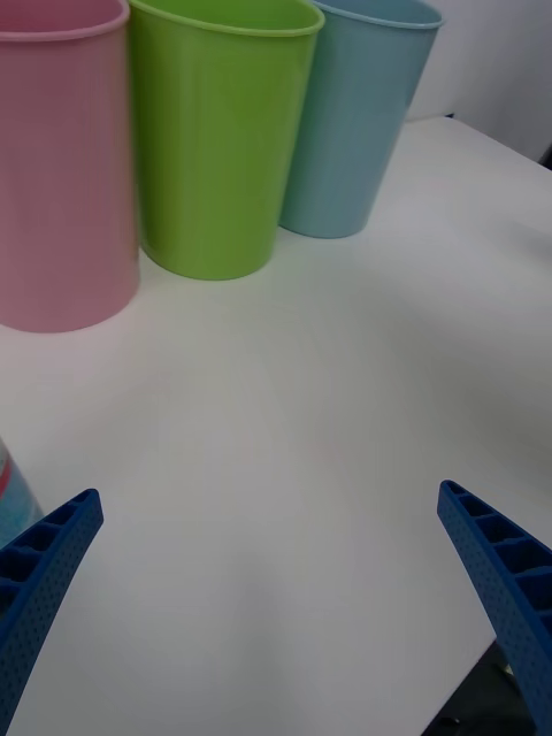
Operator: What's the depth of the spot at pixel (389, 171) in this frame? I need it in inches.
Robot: 27.3 in
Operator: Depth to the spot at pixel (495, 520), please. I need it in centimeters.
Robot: 11.7 cm
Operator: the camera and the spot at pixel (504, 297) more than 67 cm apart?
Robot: nope
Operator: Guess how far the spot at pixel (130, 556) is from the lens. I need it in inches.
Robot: 10.9 in
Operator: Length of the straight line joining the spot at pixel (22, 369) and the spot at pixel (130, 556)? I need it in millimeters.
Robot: 186 mm
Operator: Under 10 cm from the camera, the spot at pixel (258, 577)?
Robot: nope
